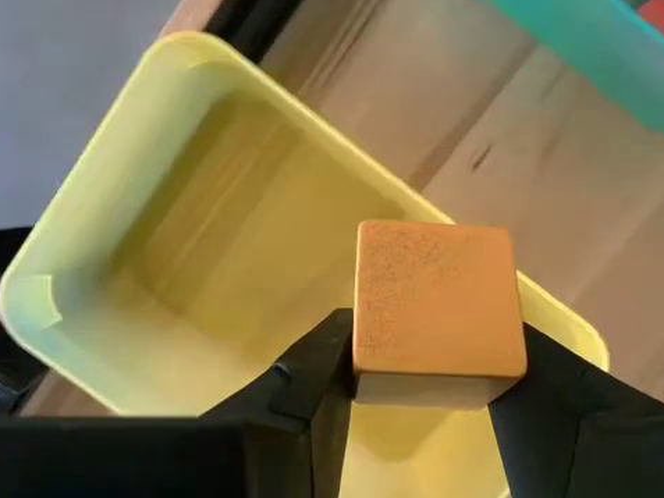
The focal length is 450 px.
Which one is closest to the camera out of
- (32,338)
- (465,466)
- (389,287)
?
(389,287)

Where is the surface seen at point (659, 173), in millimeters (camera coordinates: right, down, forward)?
(147, -34, 188)

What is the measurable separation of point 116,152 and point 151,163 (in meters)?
0.024

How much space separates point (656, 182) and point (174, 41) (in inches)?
7.97

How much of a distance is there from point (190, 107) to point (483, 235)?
0.141 metres

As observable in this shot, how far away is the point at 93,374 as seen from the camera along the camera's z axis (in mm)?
173

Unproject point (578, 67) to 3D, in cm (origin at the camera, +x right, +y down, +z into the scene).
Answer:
(10.7, -7.9, 18.5)

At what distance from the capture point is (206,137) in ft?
0.693

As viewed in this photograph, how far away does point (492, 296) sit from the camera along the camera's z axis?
7.8 centimetres

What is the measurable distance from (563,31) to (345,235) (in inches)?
4.84

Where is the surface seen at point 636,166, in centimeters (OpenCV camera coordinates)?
(13.7, -3.7, 18.9)

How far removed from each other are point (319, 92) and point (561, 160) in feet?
0.375

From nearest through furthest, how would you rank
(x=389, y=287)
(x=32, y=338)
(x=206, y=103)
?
1. (x=389, y=287)
2. (x=32, y=338)
3. (x=206, y=103)

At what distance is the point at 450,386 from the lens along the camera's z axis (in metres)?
0.079

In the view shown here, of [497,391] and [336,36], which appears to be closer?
[497,391]

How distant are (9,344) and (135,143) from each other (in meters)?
0.119

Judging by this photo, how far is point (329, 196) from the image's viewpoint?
21.2 cm

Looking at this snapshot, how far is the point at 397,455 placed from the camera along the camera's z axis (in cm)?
22.1

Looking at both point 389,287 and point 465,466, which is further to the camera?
point 465,466

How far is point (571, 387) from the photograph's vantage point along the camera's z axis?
0.065 meters

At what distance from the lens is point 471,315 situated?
3.03 inches

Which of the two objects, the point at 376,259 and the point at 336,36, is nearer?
the point at 376,259

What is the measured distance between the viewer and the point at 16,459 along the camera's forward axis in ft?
0.123
